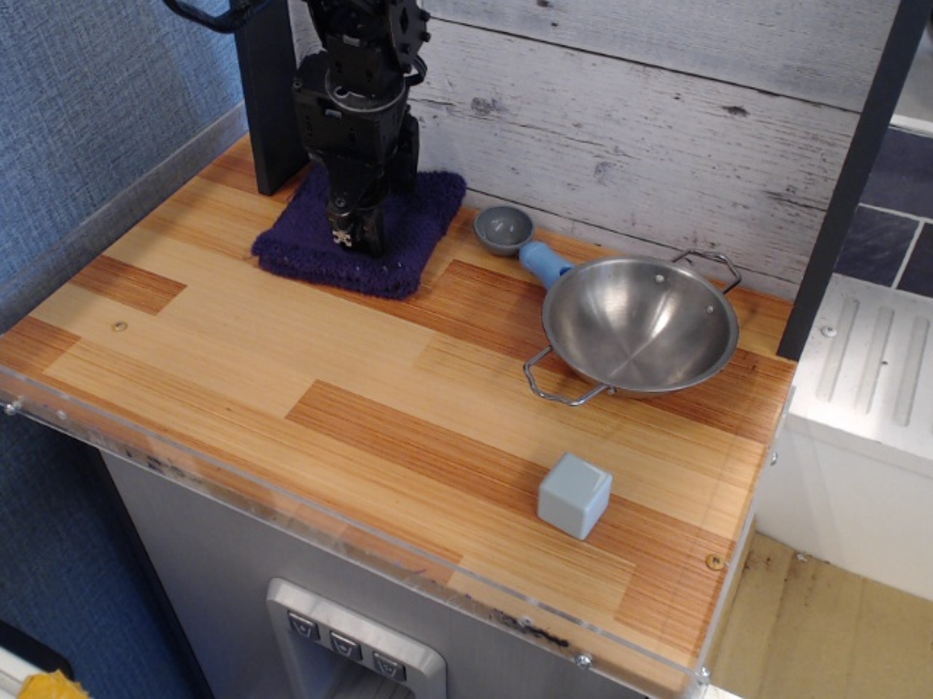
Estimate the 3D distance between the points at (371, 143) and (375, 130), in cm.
1.0
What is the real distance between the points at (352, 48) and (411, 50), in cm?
2.9
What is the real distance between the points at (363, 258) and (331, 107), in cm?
9.7
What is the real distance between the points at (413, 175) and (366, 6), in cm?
16.4
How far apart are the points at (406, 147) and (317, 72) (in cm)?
7.9
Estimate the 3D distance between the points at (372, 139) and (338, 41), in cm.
5.6
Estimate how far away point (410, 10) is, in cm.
41.2
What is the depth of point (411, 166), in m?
0.53
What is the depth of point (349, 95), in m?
0.44
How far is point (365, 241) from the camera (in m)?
0.49
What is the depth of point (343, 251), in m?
0.51
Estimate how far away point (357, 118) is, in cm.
45.0
